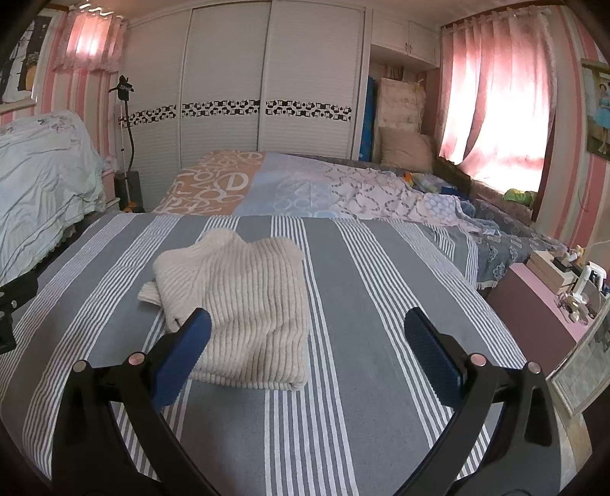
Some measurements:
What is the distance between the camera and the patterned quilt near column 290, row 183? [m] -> 1.31 meters
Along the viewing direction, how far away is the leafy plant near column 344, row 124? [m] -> no leafy plant in view
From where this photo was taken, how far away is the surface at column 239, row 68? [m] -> 1.90 meters
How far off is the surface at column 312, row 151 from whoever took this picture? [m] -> 2.38 meters
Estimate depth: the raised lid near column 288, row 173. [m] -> not in this picture
